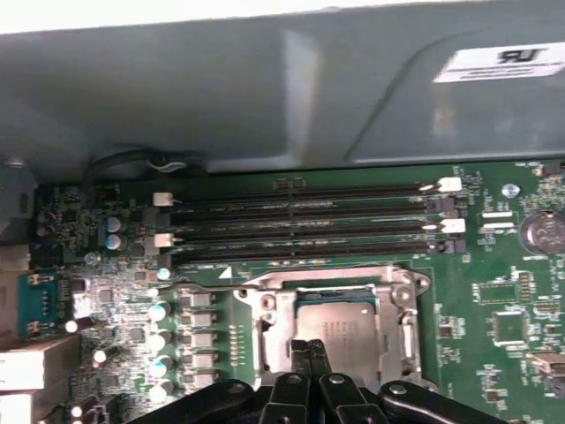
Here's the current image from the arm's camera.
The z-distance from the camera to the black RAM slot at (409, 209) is 18.4 cm.
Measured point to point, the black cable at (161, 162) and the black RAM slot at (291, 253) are 8.0 cm apart.
